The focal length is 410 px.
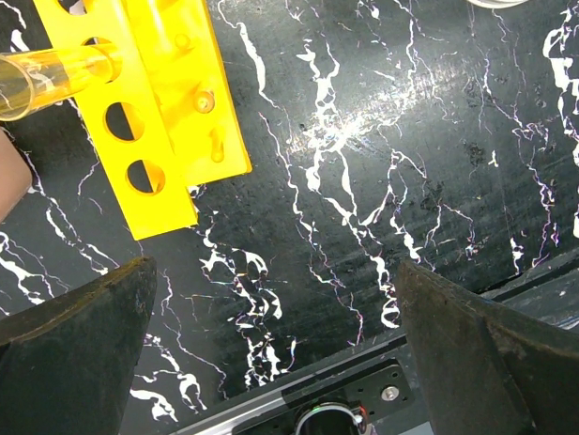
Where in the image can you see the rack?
[163,112]

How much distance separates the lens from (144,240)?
13.22 inches

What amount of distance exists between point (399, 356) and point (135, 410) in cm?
28.0

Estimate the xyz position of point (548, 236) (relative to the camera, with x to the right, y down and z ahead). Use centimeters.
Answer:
(25.2, 1.8, 39.7)

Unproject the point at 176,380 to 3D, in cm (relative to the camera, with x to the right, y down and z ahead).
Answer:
(-11.2, 16.1, 39.9)

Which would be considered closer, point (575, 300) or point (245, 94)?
point (245, 94)

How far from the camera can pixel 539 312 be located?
17.20 inches

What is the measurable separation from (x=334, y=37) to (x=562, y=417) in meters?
0.283

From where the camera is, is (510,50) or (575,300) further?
(575,300)

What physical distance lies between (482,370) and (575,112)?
0.354m

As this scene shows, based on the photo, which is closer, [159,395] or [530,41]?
[530,41]

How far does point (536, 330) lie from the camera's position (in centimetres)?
8.3

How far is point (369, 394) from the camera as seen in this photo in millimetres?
447

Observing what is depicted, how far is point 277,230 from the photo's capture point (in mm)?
351

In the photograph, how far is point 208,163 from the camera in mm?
302

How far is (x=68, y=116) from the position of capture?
28.9cm

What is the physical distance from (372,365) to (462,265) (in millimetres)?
141

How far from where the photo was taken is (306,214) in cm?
34.9
